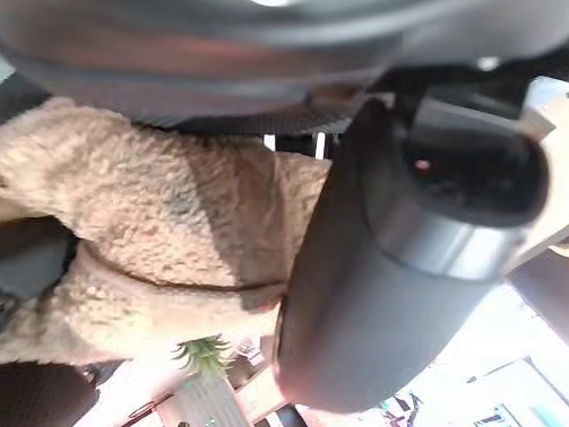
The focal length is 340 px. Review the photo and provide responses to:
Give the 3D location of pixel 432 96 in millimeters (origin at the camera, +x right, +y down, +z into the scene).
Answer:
(23, -18, 54)

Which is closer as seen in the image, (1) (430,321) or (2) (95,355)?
(1) (430,321)

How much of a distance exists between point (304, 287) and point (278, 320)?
2.1 centimetres

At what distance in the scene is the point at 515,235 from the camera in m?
0.052

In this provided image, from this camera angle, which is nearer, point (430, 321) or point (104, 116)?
point (430, 321)

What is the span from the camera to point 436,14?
0.151 ft

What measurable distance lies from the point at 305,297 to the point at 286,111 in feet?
0.130

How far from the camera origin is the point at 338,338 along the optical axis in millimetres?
72

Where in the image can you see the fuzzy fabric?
[157,233]

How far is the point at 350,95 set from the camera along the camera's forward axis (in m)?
0.063

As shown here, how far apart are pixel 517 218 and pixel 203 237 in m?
0.069

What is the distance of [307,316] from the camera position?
0.248 ft

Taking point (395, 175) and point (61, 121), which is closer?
point (395, 175)

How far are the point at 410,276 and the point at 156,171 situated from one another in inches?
2.60

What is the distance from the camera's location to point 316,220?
0.070 m

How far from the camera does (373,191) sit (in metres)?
0.055

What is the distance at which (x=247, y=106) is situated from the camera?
65mm

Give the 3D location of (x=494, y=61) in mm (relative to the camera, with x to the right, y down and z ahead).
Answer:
(32, -23, 54)
